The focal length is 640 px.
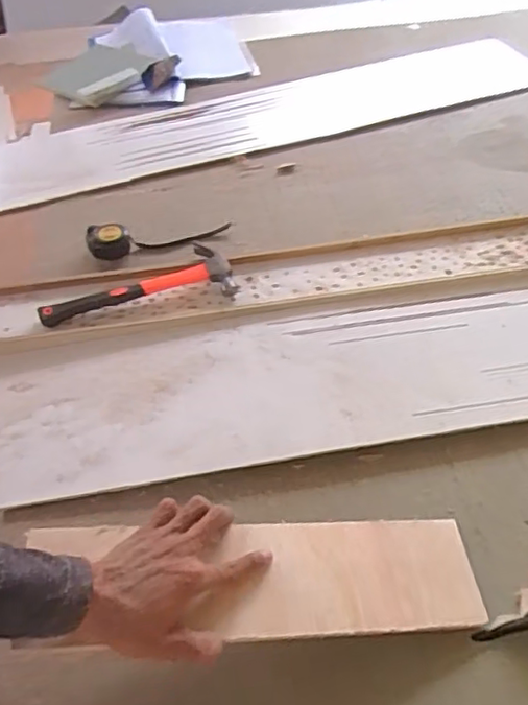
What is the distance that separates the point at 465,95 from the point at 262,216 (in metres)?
0.522

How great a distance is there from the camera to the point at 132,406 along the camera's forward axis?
2.518 feet

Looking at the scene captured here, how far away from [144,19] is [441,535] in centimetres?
126.6

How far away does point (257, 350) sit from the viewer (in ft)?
2.678

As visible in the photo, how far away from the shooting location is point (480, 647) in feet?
2.000

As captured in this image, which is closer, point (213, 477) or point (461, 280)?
point (213, 477)

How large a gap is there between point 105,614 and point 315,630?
184 millimetres

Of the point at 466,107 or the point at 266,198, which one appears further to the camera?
the point at 466,107

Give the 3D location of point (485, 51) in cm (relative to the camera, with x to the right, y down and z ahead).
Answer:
(45.1, -61.0, 125.4)

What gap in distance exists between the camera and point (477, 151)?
1.087 meters

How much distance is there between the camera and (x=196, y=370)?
2.613ft

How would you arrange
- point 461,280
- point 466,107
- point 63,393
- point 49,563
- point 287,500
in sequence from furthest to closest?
1. point 466,107
2. point 461,280
3. point 63,393
4. point 287,500
5. point 49,563

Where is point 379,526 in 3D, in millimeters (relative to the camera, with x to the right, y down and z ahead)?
(114, 171, 664)

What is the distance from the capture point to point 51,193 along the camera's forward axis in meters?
1.041

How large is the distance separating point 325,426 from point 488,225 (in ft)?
1.407

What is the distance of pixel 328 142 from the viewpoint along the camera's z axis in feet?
3.707

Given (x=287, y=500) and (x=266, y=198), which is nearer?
(x=287, y=500)

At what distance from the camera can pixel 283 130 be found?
1144 millimetres

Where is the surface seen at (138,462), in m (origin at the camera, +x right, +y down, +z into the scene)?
(-0.138, 0.118, 0.714)

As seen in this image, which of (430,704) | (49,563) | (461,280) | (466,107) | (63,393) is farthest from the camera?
(466,107)

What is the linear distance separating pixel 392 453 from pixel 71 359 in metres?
0.411

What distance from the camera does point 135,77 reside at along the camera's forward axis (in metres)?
1.238

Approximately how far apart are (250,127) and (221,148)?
82mm
